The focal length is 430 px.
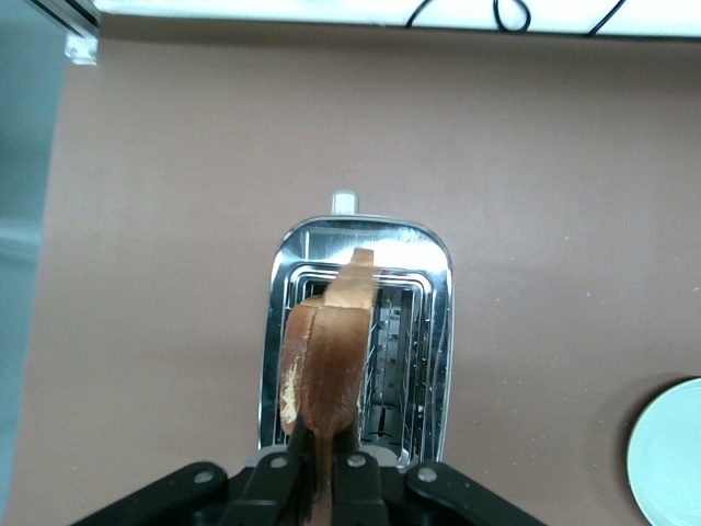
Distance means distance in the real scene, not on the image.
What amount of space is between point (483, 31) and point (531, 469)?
1.774 ft

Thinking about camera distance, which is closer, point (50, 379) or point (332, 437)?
point (332, 437)

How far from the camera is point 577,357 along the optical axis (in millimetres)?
500

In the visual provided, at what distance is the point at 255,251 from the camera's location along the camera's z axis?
0.543 m

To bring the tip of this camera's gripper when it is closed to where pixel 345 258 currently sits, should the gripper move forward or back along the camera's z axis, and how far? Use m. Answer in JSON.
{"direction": "forward", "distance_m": 0.180}

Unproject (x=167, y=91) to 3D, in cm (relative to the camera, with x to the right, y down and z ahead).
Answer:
(-25.1, -23.7, 56.5)

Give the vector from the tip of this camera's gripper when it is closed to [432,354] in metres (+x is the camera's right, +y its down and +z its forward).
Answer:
(0.072, 0.007, 0.173)

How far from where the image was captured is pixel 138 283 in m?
0.557

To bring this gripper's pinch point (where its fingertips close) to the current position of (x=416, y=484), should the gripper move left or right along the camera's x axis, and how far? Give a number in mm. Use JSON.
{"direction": "right", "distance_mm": 26}

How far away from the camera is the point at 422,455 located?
33.6 cm

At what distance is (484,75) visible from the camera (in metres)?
0.525

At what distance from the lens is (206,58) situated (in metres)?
0.562

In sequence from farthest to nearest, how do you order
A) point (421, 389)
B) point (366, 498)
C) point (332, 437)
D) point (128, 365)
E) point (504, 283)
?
point (128, 365) > point (504, 283) > point (421, 389) > point (332, 437) > point (366, 498)

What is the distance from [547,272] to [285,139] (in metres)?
0.365

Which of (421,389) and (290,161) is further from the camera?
(290,161)

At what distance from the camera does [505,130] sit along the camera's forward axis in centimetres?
51.9

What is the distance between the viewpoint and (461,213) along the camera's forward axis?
52.0cm

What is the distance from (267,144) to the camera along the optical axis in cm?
54.8

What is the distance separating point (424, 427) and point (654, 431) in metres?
0.328

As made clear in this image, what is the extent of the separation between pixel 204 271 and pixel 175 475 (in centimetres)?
46.5

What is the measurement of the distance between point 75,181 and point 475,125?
1.758ft

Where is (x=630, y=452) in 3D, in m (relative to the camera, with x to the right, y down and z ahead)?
(0.310, 0.207, 0.472)

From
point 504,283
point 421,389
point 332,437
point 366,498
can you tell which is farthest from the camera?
point 504,283

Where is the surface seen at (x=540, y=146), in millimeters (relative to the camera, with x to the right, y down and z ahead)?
(227, -148, 514)

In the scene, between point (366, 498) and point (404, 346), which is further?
point (404, 346)

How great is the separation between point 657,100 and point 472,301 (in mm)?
326

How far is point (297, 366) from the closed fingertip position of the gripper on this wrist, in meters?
0.138
